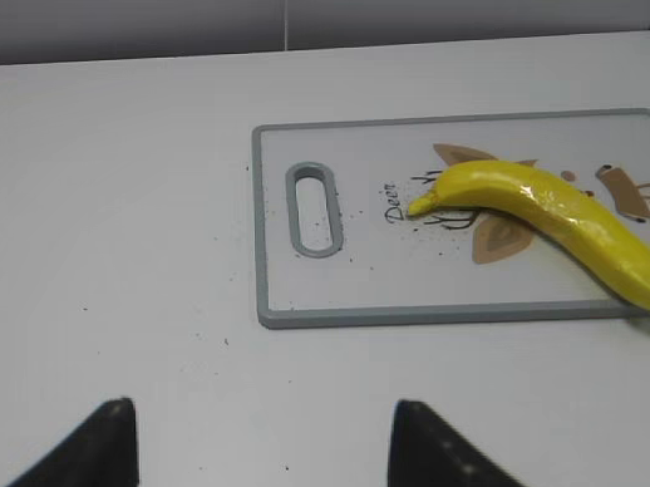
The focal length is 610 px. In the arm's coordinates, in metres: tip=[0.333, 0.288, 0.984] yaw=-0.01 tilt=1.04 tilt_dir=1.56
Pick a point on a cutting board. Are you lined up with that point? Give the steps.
Cutting board: pixel (348, 281)
Going straight down, the gripper lands: below the picture
Offset right in the picture: about 0.067 m
Offset up in the picture: about 0.229 m
Picture right, in the arm's axes = (cos(yaw), sin(yaw)) = (cos(-0.01), sin(-0.01)) = (1.000, -0.010)
Picture up, in the arm's axes = (-sin(yaw), cos(yaw)) = (0.010, 1.000)
Move = offset right * picture right + offset up * picture up = 0.067 * (1.000, -0.010) + 0.229 * (0.010, 1.000) = (0.069, 0.228) m
New position = tip + move = (0.333, 0.288) + (0.069, 0.228) = (0.402, 0.516) m
Length of the move = sqrt(0.069^2 + 0.228^2) = 0.238 m
Lined up (within 0.02 m)? 0.238 >= 0.02, so no
